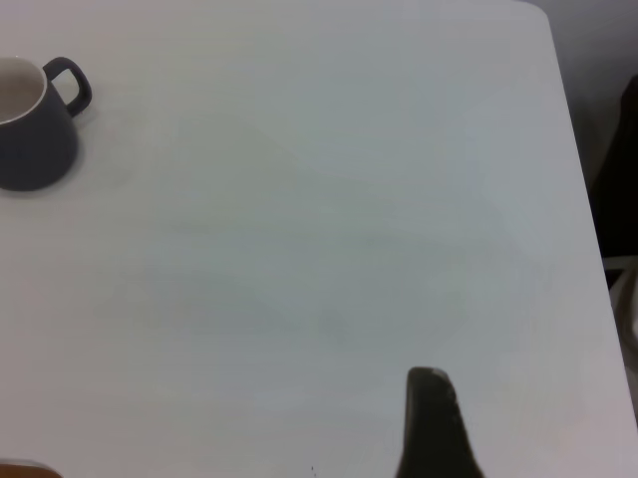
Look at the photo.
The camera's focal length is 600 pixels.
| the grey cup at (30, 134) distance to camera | 19 in |
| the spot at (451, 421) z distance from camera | 4 in |
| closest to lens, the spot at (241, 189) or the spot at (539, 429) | the spot at (539, 429) |
